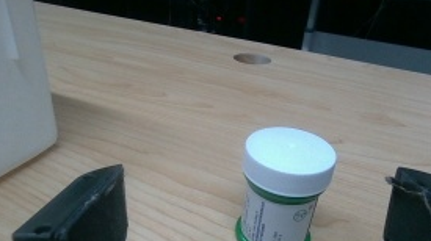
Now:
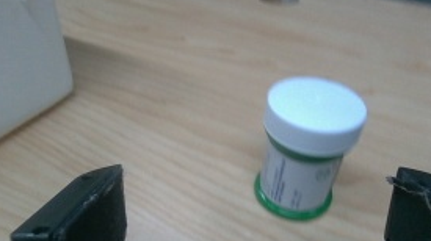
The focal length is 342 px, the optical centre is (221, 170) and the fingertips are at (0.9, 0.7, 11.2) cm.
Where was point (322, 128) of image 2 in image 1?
[298, 171]
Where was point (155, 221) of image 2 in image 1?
out of view
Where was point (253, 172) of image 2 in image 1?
[233, 218]
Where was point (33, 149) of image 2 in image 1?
[15, 198]
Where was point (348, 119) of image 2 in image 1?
[321, 163]
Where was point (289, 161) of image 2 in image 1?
[268, 204]
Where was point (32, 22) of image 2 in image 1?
[23, 78]
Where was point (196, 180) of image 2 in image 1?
[179, 226]
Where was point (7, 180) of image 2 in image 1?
out of view
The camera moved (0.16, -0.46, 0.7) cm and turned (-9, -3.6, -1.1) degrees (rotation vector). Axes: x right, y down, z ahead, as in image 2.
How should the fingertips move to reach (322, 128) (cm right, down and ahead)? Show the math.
Match in image 1: (298, 171)
Lens distortion: small
With the camera's turn undone = (298, 171) rotated by (9, 3.6, 1.1) degrees = (323, 118)
Parallax in y = 118 - 128 = -10 px
Pixels from centre = 118 - 170 = -52 px
Depth = (focal length × move down - pixels from centre × move ahead) / parallax = (342 × (-0.46) - (-52) × 0.7) / (-10) = (-157.32 - (-36.4)) / (-10) = -120.92 / (-10) = 12.1 cm
Right of the camera = (x - centre x) × depth / focal length = (322 - 221) × 12.1 / 342 = 3.6 cm
Down from the camera = (y - centre y) × depth / focal length = (128 - 170) × 12.1 / 342 = -1.5 cm
From the fingertips = (right, down, depth) - fingertips = (3.6, -1.5, 12.1) - (0.9, 0.7, 11.2) = (2.7, -2.2, 0.9) cm
Between the fingers? maybe
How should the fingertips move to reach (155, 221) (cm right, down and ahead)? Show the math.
Match in image 1: out of view, so can't triangulate
Depth by eye ≈ 15.9 cm
Right of the camera = (x - centre x) × depth / focal length = (155 - 221) × 15.9 / 342 = -3.1 cm
Down from the camera = (y - centre y) × depth / focal length = (221 - 170) × 15.9 / 342 = 2.4 cm
From the fingertips = (right, down, depth) - fingertips = (-3.1, 2.4, 15.9) - (0.9, 0.7, 11.2) = (-4.0, 1.7, 4.7) cm
Between the fingers? no
